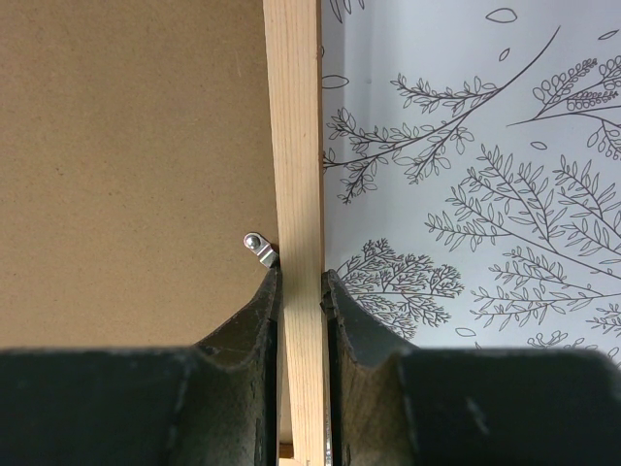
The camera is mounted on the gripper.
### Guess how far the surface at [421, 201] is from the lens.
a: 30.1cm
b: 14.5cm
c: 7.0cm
b

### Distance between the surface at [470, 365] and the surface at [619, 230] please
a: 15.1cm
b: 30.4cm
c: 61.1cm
a

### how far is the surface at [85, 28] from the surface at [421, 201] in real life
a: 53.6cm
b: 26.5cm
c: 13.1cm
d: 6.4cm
c

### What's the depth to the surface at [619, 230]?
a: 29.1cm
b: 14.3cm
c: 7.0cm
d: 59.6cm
b

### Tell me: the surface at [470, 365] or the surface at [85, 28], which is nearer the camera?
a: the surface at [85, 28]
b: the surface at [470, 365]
b

